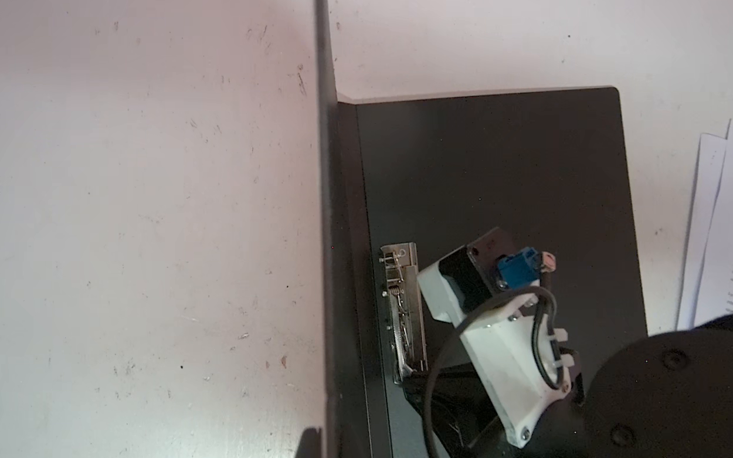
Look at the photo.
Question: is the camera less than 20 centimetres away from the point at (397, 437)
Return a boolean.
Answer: false

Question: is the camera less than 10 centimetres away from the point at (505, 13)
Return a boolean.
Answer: false

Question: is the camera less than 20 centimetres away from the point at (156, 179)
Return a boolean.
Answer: false

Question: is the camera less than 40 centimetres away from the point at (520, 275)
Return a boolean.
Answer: true

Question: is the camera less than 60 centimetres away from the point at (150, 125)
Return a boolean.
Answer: true

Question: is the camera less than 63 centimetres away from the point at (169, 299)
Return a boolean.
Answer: true

